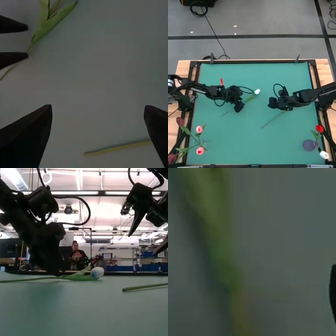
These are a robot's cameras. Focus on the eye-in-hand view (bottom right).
Input: Pixel x=194, y=271 — depth?
(A) 25.6 inches (B) 2.4 inches (C) 11.7 inches (D) 5.3 inches
Output: (D) 5.3 inches
Input: The stem at pixel x=205, y=190 — depth?
(A) 5.2 inches (B) 11.2 inches
Output: (A) 5.2 inches
Input: Pixel x=196, y=330 — depth?
(A) 1.3 inches (B) 2.6 inches (C) 5.3 inches
Output: (C) 5.3 inches
Input: Pixel x=278, y=219 — depth?
(A) 5.9 inches (B) 10.3 inches
Output: (A) 5.9 inches
Input: Pixel x=321, y=229 — depth?
(A) 36.4 inches (B) 20.2 inches (C) 11.1 inches (D) 6.2 inches
Output: (D) 6.2 inches
